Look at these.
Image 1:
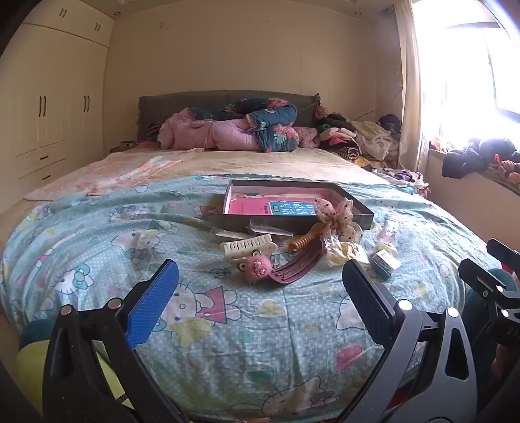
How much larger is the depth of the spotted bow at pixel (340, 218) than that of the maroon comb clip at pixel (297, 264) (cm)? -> 5.3
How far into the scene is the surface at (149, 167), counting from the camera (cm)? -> 79.1
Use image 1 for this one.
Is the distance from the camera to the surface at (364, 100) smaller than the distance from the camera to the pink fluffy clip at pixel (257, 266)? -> no
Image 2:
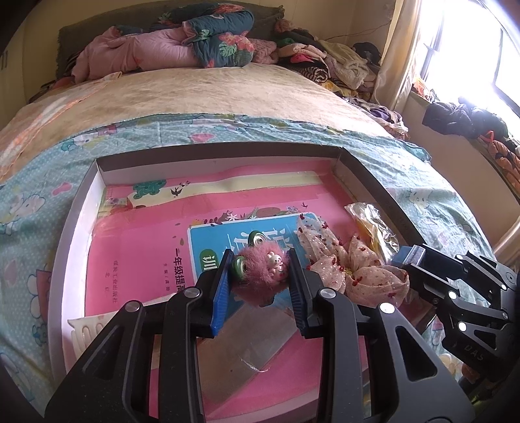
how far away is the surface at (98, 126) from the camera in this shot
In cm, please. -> 24.0
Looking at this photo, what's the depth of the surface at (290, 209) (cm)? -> 19.5
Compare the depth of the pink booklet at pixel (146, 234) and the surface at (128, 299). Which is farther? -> pink booklet at pixel (146, 234)
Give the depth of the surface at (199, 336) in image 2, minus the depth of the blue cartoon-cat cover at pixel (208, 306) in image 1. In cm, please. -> -14.2
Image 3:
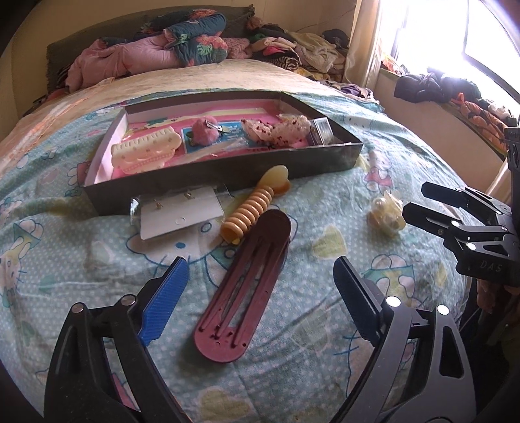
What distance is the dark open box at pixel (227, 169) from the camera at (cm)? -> 16.1
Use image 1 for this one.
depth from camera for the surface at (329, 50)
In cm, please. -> 194.2
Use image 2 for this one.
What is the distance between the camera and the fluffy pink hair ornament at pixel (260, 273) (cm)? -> 10.1
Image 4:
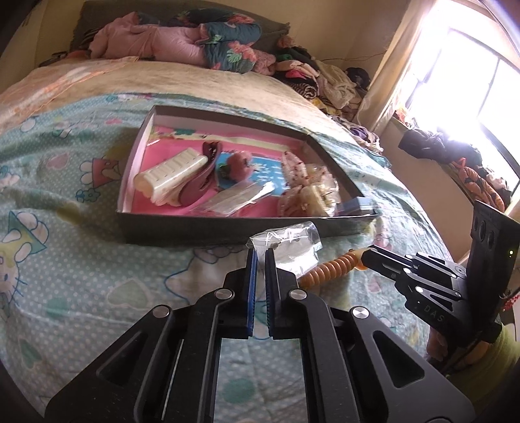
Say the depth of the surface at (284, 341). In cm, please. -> 12.8
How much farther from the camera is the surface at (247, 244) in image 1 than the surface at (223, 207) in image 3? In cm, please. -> 10.1
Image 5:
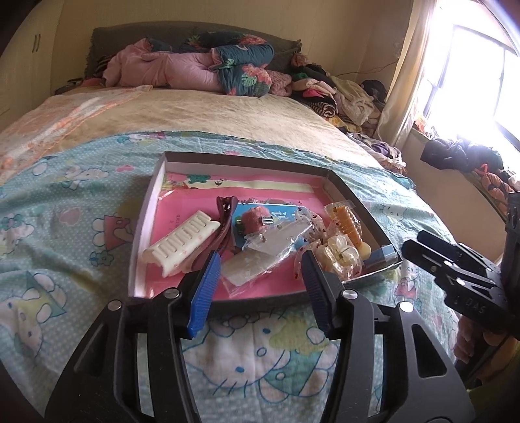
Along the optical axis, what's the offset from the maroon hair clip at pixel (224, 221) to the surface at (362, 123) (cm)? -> 126.9
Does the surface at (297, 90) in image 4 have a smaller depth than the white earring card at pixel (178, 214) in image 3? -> no
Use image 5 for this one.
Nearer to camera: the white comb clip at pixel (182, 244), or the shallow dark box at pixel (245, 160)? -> white comb clip
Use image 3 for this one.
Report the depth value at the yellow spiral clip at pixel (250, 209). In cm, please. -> 15.0
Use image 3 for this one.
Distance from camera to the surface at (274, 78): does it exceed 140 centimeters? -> no
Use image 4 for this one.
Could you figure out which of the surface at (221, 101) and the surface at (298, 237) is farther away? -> surface at (221, 101)
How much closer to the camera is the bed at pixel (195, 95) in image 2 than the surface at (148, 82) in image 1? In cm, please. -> 150.3
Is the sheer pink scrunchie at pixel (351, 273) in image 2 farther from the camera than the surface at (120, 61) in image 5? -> no
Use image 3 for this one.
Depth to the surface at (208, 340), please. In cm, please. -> 8.8
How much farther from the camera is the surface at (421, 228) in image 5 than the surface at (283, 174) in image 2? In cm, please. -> 14.2
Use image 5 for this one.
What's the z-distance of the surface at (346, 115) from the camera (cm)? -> 152.5
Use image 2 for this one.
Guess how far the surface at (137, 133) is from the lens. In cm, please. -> 25.1
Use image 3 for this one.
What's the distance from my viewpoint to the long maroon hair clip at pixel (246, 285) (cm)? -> 11.9
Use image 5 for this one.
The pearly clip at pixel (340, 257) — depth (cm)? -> 18.6
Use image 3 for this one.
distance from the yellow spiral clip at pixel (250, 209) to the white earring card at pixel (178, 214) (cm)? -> 5.3
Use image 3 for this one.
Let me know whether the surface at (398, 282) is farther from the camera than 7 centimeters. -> yes
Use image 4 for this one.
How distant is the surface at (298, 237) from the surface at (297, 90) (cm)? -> 163.4
